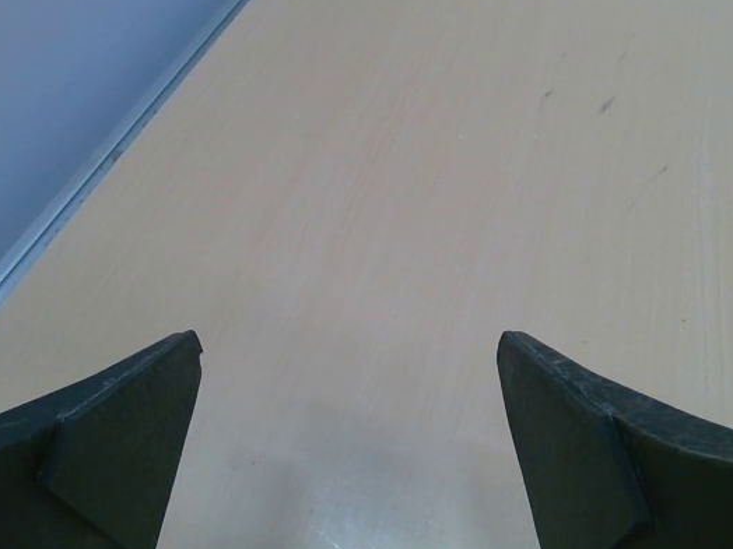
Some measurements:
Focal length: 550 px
Query: Guess how far the point at (719,291) is from the lens.
Result: 24.3 cm
Query: Guess how far the point at (136,502) is from the lens.
Result: 11.0 cm
Query: Guess how far the point at (330,457) is from the lens.
Result: 21.3 cm
Query: Guess how far the point at (544,333) is from the lens.
Result: 23.7 cm
Query: Guess how far the point at (679,506) is from the lens.
Result: 6.5 cm
Query: Guess how far the point at (666,313) is from the lens.
Result: 23.9 cm
Query: Distance of the point at (495,400) from the lens?
Result: 22.2 cm
Query: What's the as-the-crow-flies distance from the point at (330,457) to the point at (495,400)?
Result: 7.0 cm
